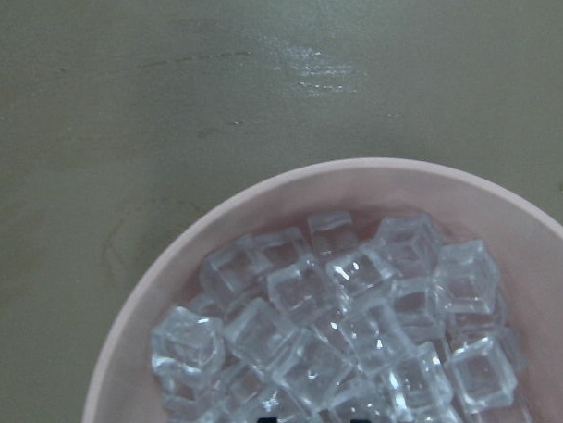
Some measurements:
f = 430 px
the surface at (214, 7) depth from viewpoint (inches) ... 10.7
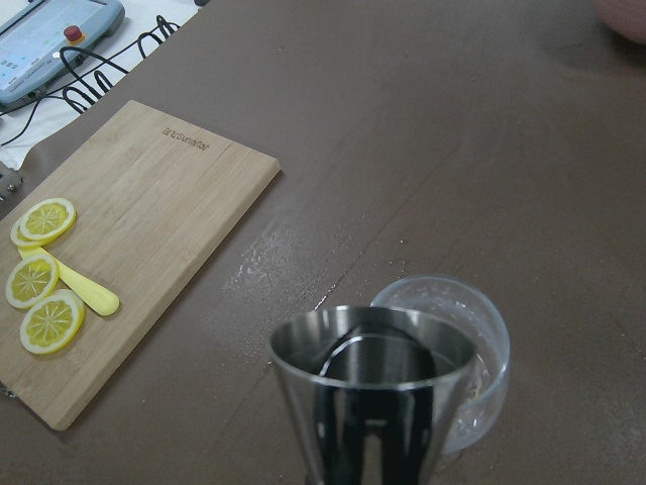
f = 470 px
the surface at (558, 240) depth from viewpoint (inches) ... 16.9
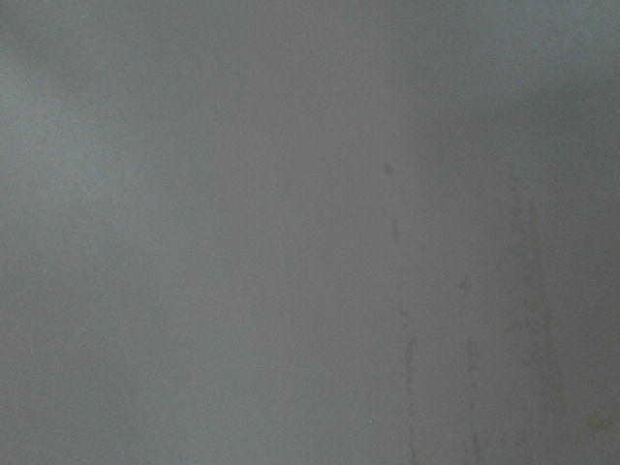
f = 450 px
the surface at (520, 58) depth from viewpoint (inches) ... 13.7
